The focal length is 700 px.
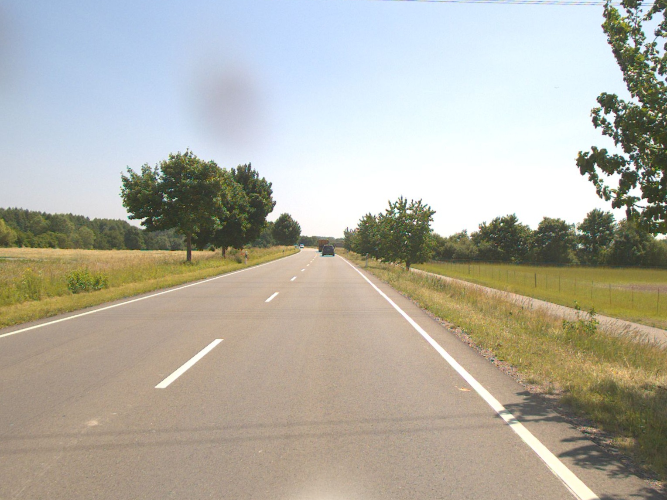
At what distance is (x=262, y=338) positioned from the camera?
11.8 m

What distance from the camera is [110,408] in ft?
22.2

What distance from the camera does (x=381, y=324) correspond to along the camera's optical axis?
14.1m

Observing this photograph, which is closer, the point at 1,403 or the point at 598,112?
the point at 1,403

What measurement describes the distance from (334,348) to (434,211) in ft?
138

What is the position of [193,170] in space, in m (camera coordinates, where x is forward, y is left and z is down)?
(42.96, 8.50, -4.59)

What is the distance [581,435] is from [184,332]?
26.6 feet

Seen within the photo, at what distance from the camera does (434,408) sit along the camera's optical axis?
6718 millimetres

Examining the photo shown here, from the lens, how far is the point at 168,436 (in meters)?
5.72

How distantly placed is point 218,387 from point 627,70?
19.4 feet

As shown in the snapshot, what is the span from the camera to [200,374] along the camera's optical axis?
8522mm

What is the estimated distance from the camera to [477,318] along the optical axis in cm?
1563

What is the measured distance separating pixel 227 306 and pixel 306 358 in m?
8.32

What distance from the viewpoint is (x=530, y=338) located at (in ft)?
41.1

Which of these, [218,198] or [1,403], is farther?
[218,198]

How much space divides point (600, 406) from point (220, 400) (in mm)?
3777

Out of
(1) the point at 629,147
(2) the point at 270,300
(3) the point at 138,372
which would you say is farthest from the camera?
(2) the point at 270,300

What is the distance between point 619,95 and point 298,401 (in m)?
4.91

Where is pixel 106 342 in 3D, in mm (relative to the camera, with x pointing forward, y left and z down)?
(11074, 3526, 1376)

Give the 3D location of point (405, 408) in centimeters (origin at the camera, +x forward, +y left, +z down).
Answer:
(671, -69, 144)

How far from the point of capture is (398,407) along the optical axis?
6.76m

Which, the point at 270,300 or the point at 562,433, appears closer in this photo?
the point at 562,433

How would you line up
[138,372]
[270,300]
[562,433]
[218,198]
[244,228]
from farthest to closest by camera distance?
[244,228], [218,198], [270,300], [138,372], [562,433]
